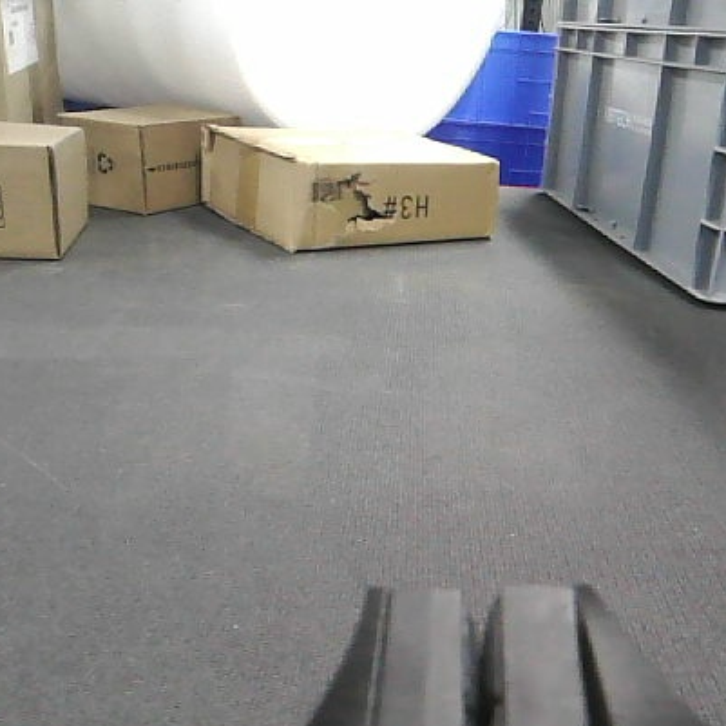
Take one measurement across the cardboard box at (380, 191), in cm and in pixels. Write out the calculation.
Real size ≈ 32.4 cm
Endpoints: (204, 187), (497, 195)
Apparent size = sqrt((497 - 204)^2 + (195 - 187)^2) = 293 px
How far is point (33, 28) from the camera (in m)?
1.017
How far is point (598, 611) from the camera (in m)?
0.104
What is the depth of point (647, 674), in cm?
9.5
